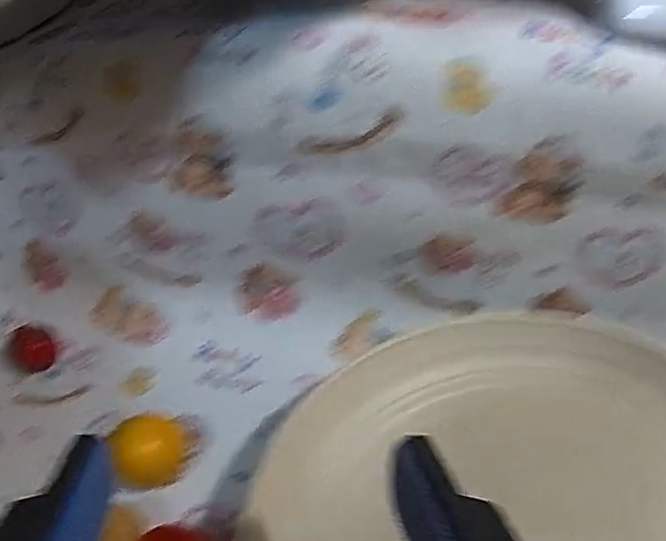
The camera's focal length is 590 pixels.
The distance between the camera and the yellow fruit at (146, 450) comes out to 20 cm.
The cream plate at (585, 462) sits 20 cm from the camera.
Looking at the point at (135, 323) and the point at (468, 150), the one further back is the point at (135, 323).
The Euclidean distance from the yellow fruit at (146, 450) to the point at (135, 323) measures 10 cm.
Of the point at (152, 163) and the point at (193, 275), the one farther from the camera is the point at (193, 275).
